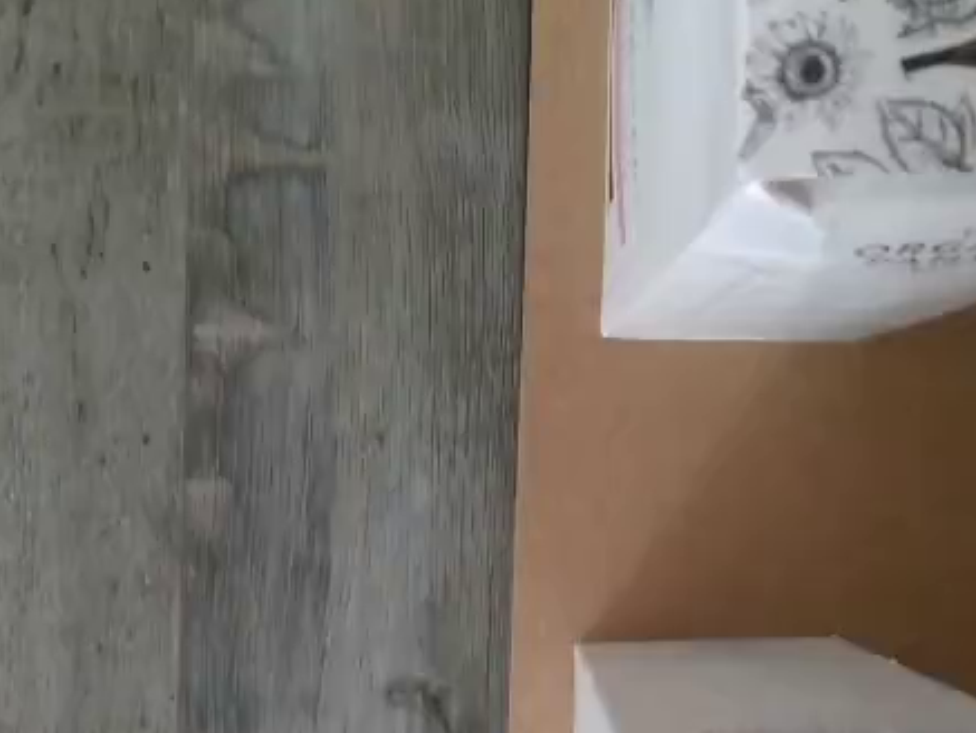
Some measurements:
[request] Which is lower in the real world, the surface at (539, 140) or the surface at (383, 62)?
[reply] the surface at (383, 62)
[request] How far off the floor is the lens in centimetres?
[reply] about 39.8cm
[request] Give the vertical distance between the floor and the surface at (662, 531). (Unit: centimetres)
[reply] about 7.2cm
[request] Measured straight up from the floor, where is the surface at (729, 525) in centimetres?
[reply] about 7.3cm
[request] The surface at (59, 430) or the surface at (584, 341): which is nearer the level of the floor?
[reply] the surface at (59, 430)
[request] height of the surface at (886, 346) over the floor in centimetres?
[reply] about 7.5cm
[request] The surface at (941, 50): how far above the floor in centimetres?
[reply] about 25.8cm
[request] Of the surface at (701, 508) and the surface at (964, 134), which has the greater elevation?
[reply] the surface at (964, 134)
